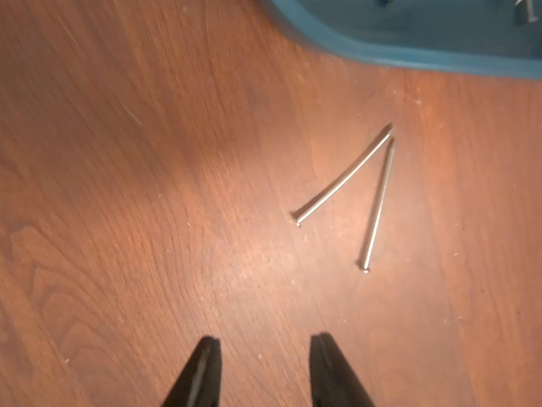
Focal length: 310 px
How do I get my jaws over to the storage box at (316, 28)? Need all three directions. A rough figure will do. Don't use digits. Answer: fourteen millimetres right, seventy-nine millimetres up, thirty-nine millimetres forward
